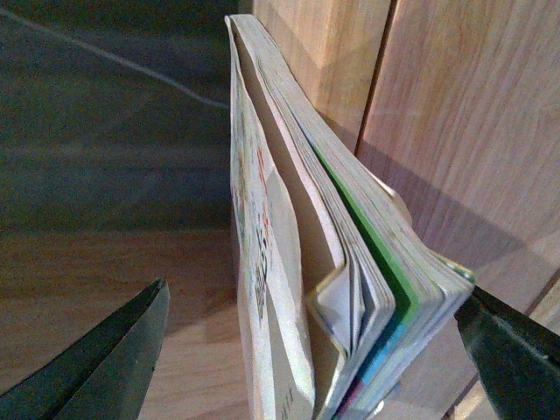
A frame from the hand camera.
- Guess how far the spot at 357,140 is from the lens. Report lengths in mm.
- Roughly 119 mm.
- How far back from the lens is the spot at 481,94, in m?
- About 0.115 m from the camera.
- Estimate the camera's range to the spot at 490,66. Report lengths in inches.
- Close to 4.3 in.
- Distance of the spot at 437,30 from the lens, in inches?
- Looks like 3.9 in.
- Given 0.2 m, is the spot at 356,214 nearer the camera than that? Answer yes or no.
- yes
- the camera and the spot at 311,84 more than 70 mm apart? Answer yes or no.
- yes
